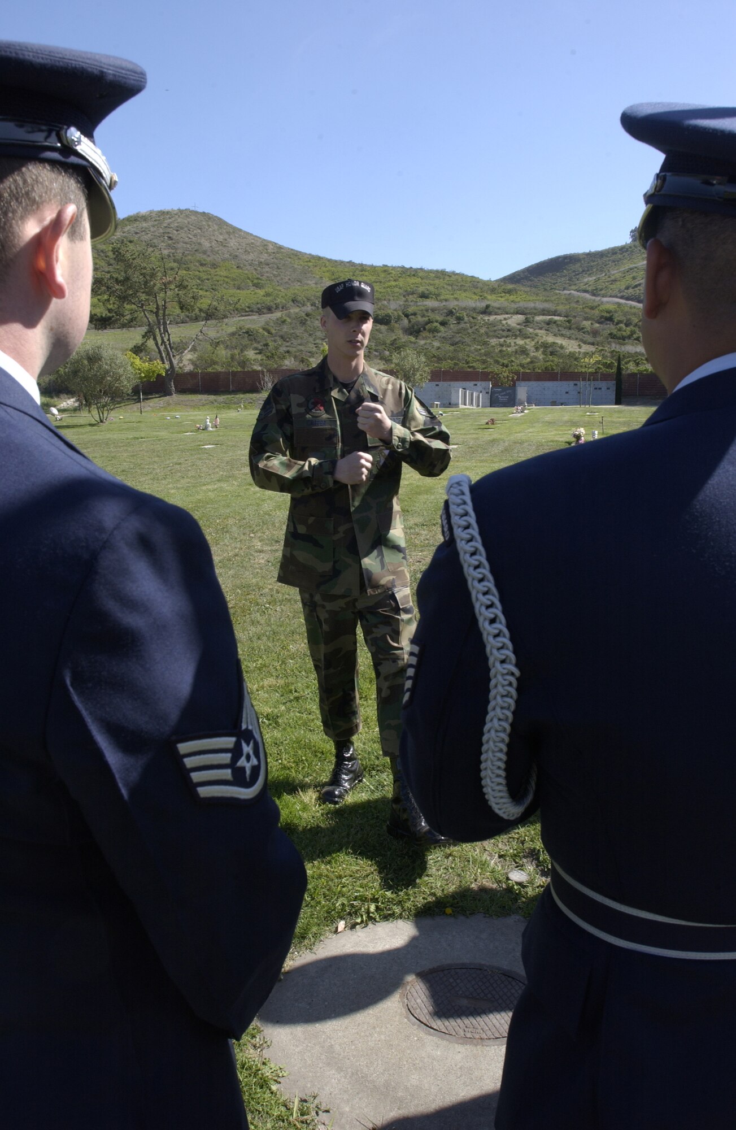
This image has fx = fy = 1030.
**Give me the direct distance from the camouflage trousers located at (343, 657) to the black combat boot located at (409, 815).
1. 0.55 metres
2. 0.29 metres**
1

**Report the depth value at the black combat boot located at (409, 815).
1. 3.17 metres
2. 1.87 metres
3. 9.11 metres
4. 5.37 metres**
1

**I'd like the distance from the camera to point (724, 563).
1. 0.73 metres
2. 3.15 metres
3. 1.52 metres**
3

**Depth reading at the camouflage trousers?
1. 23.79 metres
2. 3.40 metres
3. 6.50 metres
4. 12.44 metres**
2

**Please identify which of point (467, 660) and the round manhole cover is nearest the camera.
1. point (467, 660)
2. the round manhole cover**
1

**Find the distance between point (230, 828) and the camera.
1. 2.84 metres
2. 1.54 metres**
2

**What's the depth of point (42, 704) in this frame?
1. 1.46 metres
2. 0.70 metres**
1

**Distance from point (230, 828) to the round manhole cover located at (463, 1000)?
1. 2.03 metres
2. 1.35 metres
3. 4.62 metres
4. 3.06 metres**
2

